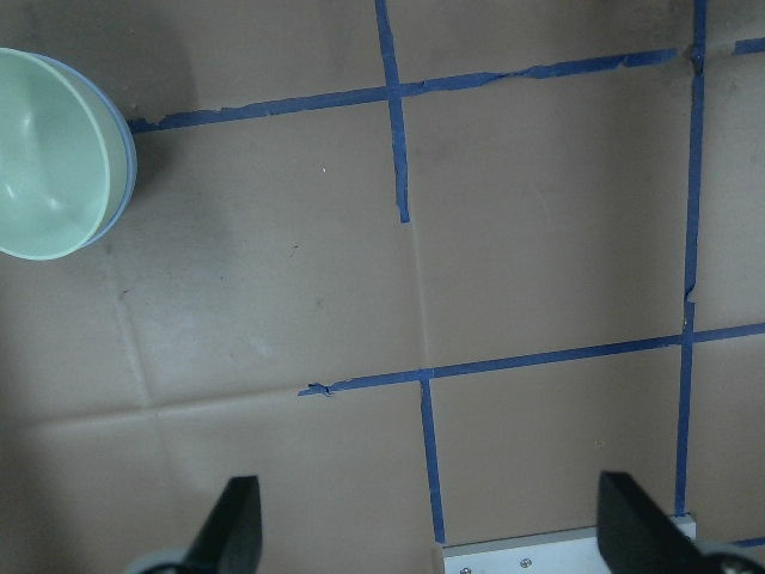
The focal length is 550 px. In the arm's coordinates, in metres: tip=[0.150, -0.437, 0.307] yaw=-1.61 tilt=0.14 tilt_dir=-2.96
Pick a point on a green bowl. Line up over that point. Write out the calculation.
Green bowl: at (67, 150)
Where the gripper would land: (388, 270)
Error right in the picture ≈ -0.239 m
Error up in the picture ≈ 0.104 m
Picture right, in the arm's axes = (cos(yaw), sin(yaw)) = (cos(-1.61), sin(-1.61)) = (-0.039, -0.999)
Picture up, in the arm's axes = (-sin(yaw), cos(yaw)) = (0.999, -0.039)
Move = error right * picture right + error up * picture up = -0.239 * (-0.039, -0.999) + 0.104 * (0.999, -0.039) = (0.113, 0.235) m
New position = tip + move = (0.150, -0.437) + (0.113, 0.235) = (0.263, -0.202) m
Distance to move = sqrt(0.113^2 + 0.235^2) = 0.261 m
Lined up before moving (within 0.02 m)? 0.261 >= 0.02, so no
